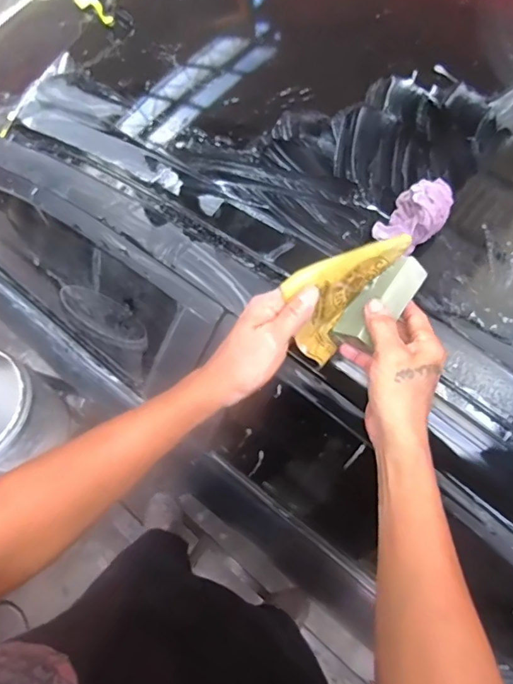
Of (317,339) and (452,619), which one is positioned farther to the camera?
(317,339)

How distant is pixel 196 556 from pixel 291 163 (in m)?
1.098

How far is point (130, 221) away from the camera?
738 millimetres

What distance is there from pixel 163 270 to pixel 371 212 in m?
0.323

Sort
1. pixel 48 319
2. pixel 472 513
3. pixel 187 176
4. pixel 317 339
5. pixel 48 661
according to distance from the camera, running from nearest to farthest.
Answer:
1. pixel 48 661
2. pixel 317 339
3. pixel 472 513
4. pixel 187 176
5. pixel 48 319

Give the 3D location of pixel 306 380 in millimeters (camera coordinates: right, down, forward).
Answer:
(70, 53, 650)

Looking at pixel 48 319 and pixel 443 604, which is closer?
pixel 443 604

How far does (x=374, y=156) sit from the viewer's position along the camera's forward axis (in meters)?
0.709

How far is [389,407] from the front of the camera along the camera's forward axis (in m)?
0.398

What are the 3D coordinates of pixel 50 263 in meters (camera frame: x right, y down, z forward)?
(-0.415, -0.159, 0.948)

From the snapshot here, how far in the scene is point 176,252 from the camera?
2.314ft

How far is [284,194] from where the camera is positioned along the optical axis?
27.61 inches

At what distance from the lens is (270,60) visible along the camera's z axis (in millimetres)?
1675

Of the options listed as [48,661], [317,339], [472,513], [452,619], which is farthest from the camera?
[472,513]

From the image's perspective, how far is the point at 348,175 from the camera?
2.290 ft

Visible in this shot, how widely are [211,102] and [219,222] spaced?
1080mm

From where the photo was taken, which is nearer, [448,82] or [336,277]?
[336,277]

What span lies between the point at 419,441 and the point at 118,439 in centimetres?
25.1

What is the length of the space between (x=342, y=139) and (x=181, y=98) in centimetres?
101.1

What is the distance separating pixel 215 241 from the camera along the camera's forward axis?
0.711 metres

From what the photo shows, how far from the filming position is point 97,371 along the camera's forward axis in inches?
43.14

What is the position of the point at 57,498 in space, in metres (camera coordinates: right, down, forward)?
(-0.157, 0.123, 0.372)

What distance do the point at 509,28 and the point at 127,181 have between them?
2.270ft
